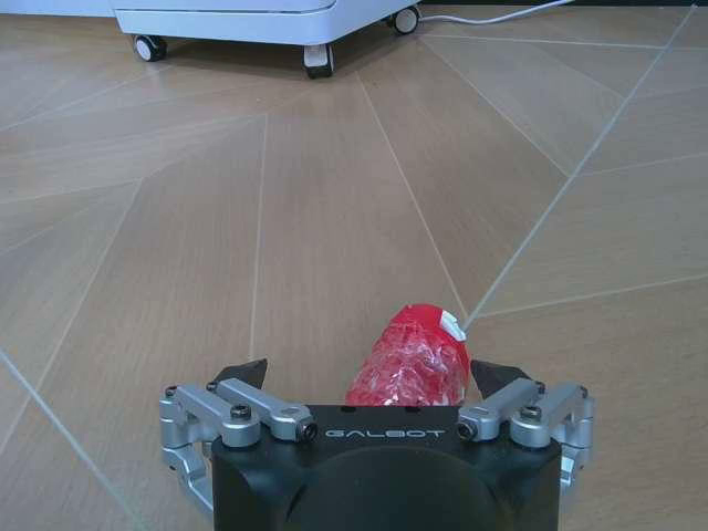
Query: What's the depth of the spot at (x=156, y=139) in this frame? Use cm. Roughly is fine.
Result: 58 cm, roughly.
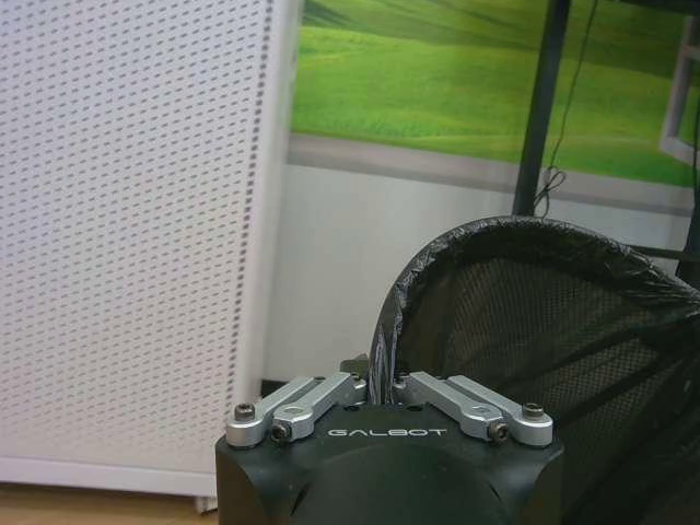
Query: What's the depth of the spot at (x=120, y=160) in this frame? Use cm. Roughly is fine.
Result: 67 cm, roughly.
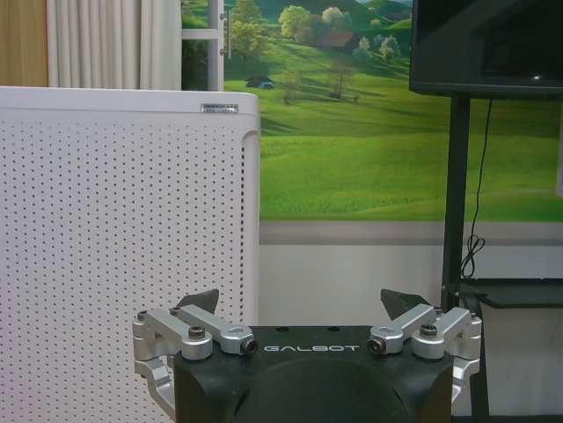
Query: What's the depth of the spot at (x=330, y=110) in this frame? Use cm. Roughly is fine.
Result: 118 cm, roughly.
